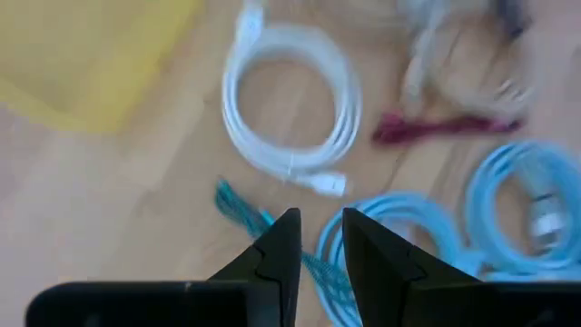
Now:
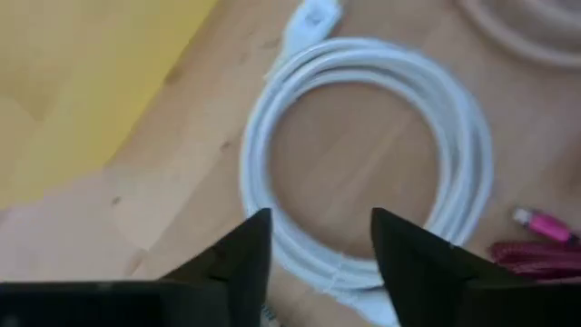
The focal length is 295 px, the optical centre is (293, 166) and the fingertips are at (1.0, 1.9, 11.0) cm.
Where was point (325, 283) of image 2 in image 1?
[287, 170]
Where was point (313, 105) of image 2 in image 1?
[257, 72]
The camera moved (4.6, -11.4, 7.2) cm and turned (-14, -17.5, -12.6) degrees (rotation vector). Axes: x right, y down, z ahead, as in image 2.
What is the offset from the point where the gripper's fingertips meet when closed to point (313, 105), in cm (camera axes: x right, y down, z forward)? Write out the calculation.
Match in image 1: (257, 72)
Lens distortion: small
Corrected for the turn = (257, 72) rotated by (14, 17.5, 12.6) degrees = (382, -15)
Parallax in y = -15 - 105 = -120 px
Pixels from centre = -15 - 166 = -181 px
Depth = (focal length × move down - pixels from centre × move ahead) / parallax = (295 × (-11.4) - (-181) × 7.2) / (-120) = (-3363 - (-1303.2)) / (-120) = -2059.8 / (-120) = 17.2 cm
Right of the camera = (x - centre x) × depth / focal length = (313 - 293) × 17.2 / 295 = 1.2 cm
Down from the camera = (y - centre y) × depth / focal length = (105 - 166) × 17.2 / 295 = -3.6 cm
From the fingertips = (right, down, depth) - fingertips = (1.2, -3.6, 17.2) - (1.0, 1.9, 11.0) = (0.2, -5.5, 6.2) cm
Would the fingertips close on that exact spot? no
